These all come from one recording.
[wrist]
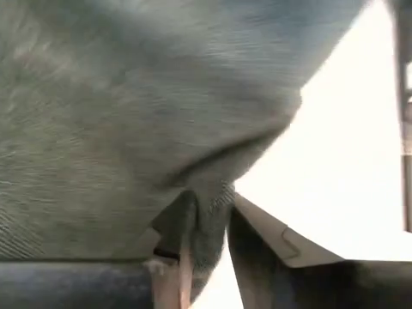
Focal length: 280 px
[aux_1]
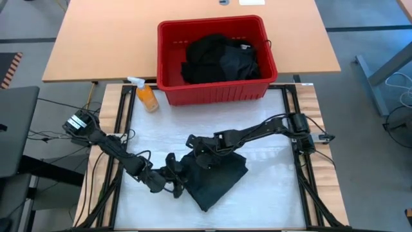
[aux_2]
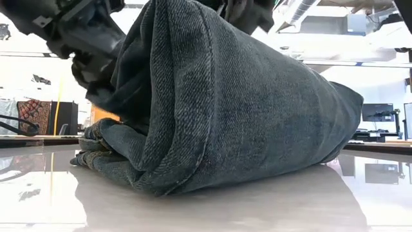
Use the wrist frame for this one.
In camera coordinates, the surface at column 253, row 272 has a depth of 7.3 centimeters.
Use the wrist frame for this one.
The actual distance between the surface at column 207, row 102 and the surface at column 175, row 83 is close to 1.9 centimeters.
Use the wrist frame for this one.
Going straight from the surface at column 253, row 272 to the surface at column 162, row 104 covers 8.7 centimeters.
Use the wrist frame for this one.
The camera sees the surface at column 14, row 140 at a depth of 10.4 centimeters.
